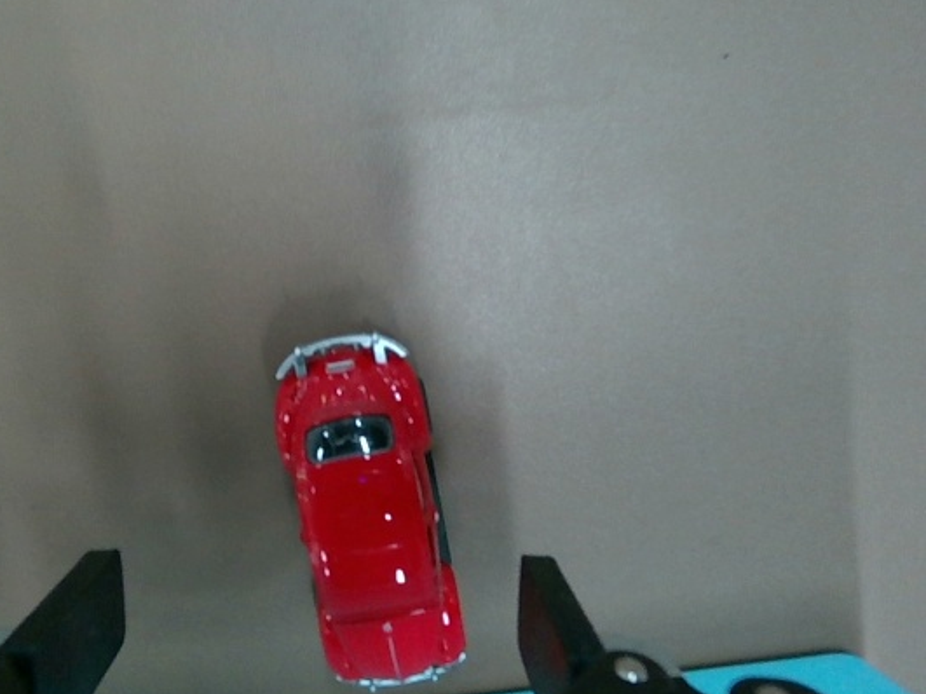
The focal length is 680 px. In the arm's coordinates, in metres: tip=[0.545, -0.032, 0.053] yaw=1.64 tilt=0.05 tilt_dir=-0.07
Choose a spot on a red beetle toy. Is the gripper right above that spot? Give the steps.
Red beetle toy: at (368, 508)
Spot straight below the gripper: (332, 529)
Offset right in the picture ≈ 0.009 m
Offset up in the picture ≈ 0.005 m
Picture right, in the arm's axes = (cos(yaw), sin(yaw)) = (cos(1.64), sin(1.64)) = (-0.069, 0.998)
Picture up, in the arm's axes = (-sin(yaw), cos(yaw)) = (-0.998, -0.069)
Move = offset right × picture right + offset up × picture up = 0.009 × (-0.069, 0.998) + 0.005 × (-0.998, -0.069) = (-0.006, 0.009) m
Goal = tip + move = (0.545, -0.032) + (-0.006, 0.009) = (0.539, -0.023) m
Distance to move = √((-0.006)² + 0.009²) = 0.011 m
Lined up (within 0.02 m)? 0.011 < 0.02, so yes
